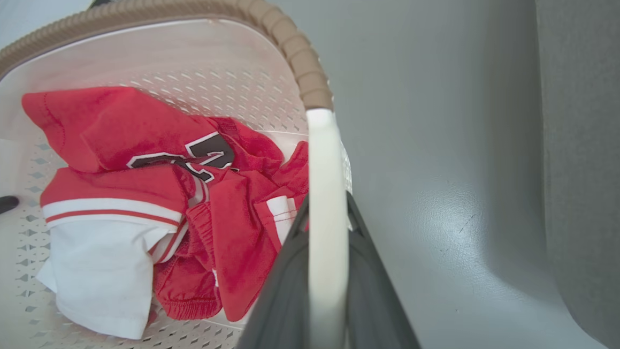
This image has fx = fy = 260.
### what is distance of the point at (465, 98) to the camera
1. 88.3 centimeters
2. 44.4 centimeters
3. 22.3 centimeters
3. 22.3 centimeters

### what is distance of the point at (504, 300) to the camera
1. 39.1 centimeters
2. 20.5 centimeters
2. 20.5 centimeters

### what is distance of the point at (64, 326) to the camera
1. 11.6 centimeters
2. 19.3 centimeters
2. 19.3 centimeters

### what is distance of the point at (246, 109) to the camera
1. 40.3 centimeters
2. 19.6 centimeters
2. 19.6 centimeters

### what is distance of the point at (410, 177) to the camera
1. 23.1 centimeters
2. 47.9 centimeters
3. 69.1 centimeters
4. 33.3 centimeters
1. 23.1 centimeters

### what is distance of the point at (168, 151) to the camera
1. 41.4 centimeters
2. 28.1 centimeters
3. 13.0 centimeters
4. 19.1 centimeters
4. 19.1 centimeters

